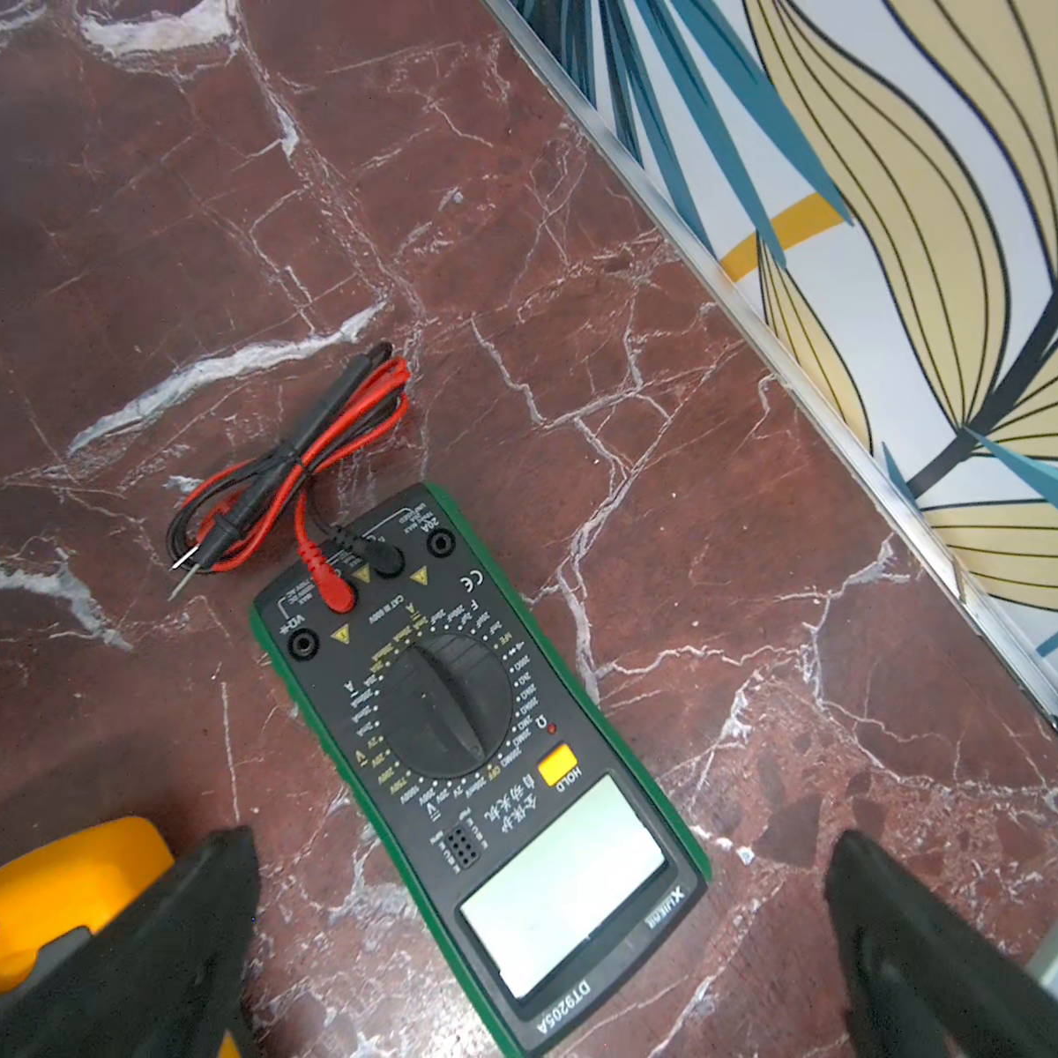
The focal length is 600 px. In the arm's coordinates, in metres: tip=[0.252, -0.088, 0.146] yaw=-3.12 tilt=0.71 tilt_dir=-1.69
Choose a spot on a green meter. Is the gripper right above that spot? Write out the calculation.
Green meter: pixel (550, 861)
Spot straight below the gripper: (495, 763)
Offset right in the picture ≈ 0.019 m
Offset up in the picture ≈ -0.029 m
Picture right, in the arm's axes = (cos(yaw), sin(yaw)) = (cos(-3.12), sin(-3.12)) = (-1.000, -0.022)
Picture up, in the arm's axes = (-sin(yaw), cos(yaw)) = (0.022, -1.000)
Move = offset right × picture right + offset up × picture up = 0.019 × (-1.000, -0.022) + (-0.029) × (0.022, -1.000) = (-0.020, 0.029) m
Target = tip + move = (0.252, -0.088) + (-0.020, 0.029) = (0.232, -0.059) m
Distance to move = √((-0.020)² + 0.029²) = 0.035 m
Lined up (within 0.02 m)? 0.035 ≥ 0.02, so no
